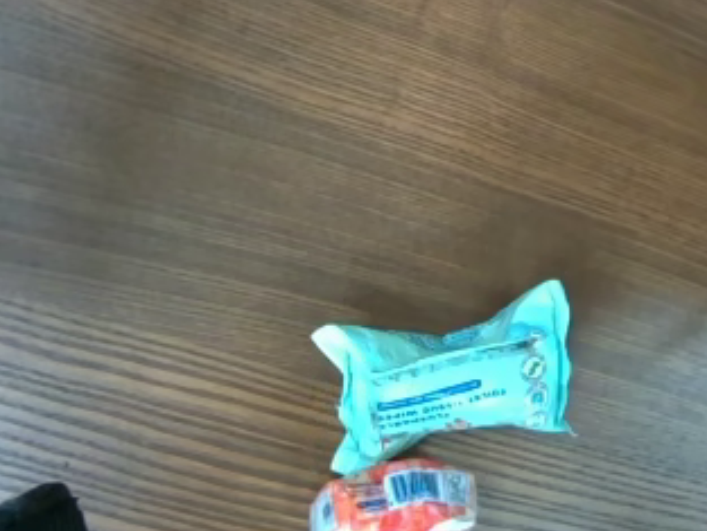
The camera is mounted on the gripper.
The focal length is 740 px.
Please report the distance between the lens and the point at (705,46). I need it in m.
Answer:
~0.376 metres
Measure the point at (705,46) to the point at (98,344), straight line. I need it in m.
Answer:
~0.343 metres
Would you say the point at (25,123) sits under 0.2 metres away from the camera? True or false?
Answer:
false
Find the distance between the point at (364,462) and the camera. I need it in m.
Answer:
~0.348 metres
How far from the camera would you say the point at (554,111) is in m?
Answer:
~0.368 metres
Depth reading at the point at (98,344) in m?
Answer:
~0.350 metres
